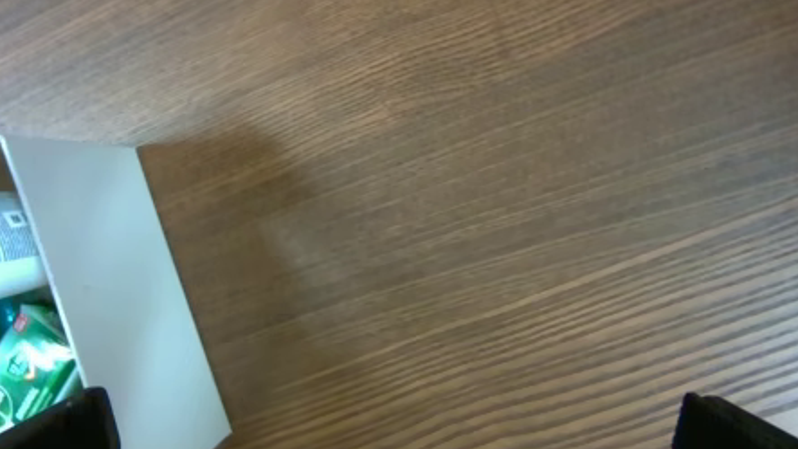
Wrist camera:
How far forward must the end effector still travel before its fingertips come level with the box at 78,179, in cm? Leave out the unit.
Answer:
20.4
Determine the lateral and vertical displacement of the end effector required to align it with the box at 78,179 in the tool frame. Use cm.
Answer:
left: 17.2 / down: 4.1
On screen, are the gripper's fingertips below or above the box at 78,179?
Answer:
below
